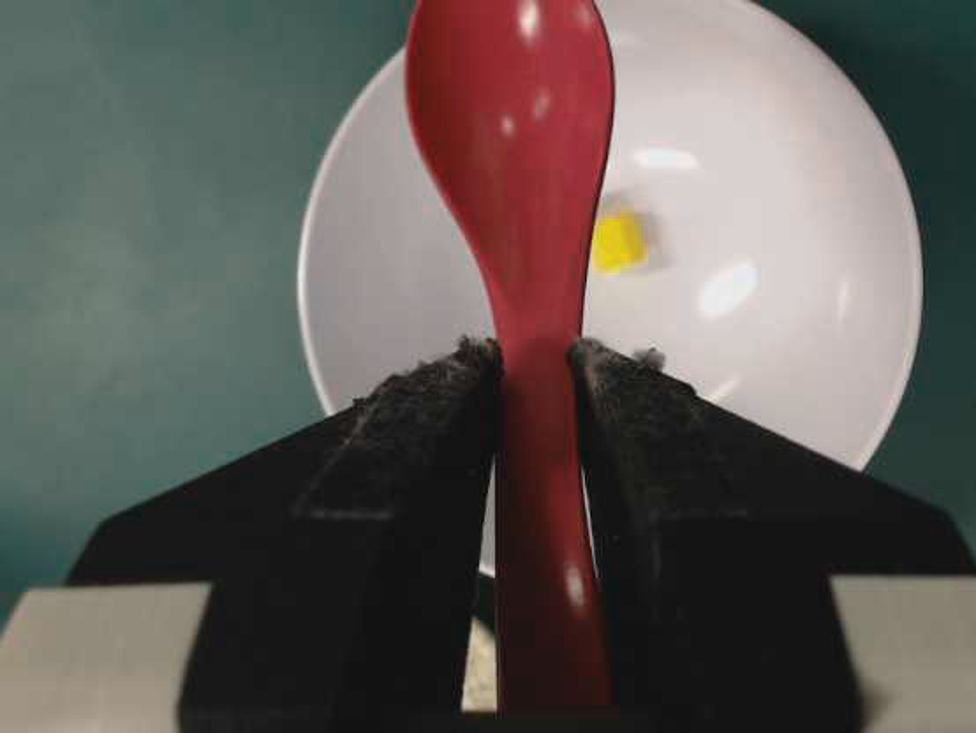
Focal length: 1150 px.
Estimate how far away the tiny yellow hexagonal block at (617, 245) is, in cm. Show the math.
Actual size: about 1.6 cm
Endpoints: (609, 215), (624, 268)
Size in pixels = sqrt((624 - 609)^2 + (268 - 215)^2) = 55 px
Depth = focal length * actual size / size in pixels = 1150 * 1.6 / 55 = 33.5 cm
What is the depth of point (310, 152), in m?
0.37
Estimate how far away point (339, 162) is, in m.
0.30
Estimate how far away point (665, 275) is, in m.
0.33
